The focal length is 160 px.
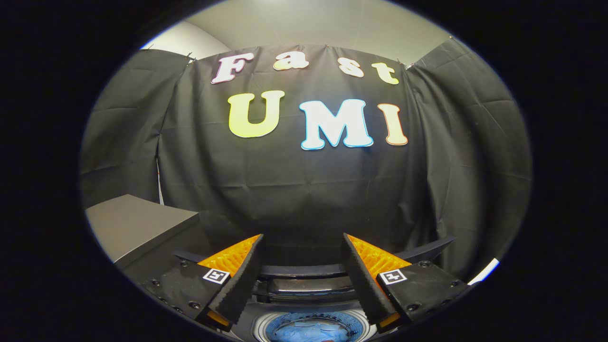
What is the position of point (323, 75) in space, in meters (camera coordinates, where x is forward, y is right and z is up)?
(0.735, 0.093, 0.699)

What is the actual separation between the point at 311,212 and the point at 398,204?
509 millimetres

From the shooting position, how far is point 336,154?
2.398 ft

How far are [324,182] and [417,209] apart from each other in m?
0.607

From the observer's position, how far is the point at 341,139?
0.732 metres

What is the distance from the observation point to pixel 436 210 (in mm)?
569

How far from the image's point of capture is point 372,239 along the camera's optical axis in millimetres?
767

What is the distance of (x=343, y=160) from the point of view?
0.730 meters

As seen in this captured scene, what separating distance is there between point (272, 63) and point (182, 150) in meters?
0.847

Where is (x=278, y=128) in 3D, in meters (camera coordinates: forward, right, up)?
(0.747, -0.148, 0.291)

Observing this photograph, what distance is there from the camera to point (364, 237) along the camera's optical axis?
29.81 inches

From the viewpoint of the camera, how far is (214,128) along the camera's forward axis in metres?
0.710

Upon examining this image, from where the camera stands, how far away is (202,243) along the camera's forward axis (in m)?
0.221

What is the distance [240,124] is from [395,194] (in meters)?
0.955
